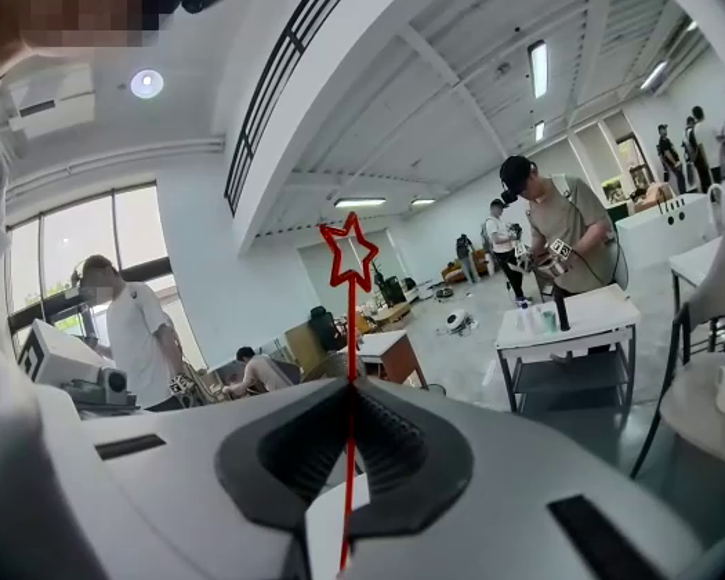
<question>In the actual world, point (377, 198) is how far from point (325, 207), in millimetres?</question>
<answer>About 1041 mm</answer>
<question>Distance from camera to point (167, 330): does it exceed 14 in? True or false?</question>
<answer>True</answer>
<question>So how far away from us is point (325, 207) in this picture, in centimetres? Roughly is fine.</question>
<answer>About 385 cm</answer>
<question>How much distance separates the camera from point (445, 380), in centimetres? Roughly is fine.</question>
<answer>About 212 cm</answer>
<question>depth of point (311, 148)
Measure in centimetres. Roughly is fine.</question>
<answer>About 203 cm</answer>
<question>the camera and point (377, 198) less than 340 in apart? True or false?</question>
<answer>True</answer>
